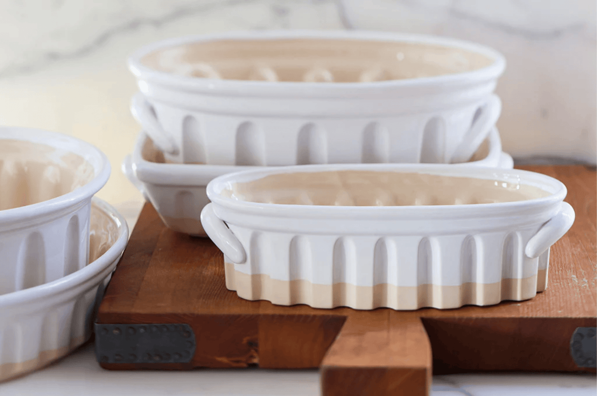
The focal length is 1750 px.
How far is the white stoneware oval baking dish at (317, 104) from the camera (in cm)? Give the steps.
Opposite edges: (132, 97), (499, 97)
True size ≈ 30.0 cm
Size in the image = 499 - 132 = 367 px
Distance = focal length × true size / size in the image = 1750 × 30.0 / 367 = 143.1 cm
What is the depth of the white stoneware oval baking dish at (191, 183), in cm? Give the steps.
Opposite edges: (121, 171), (512, 166)
True size ≈ 32.4 cm
Size in the image = √((512 - 121)² + (171 - 166)²) = 391 px
Distance = focal length × true size / size in the image = 1750 × 32.4 / 391 = 145.0 cm
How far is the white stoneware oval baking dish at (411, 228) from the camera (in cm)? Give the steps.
Opposite edges: (200, 221), (573, 221)
True size ≈ 27.9 cm
Size in the image = 573 - 200 = 373 px
Distance = focal length × true size / size in the image = 1750 × 27.9 / 373 = 130.9 cm
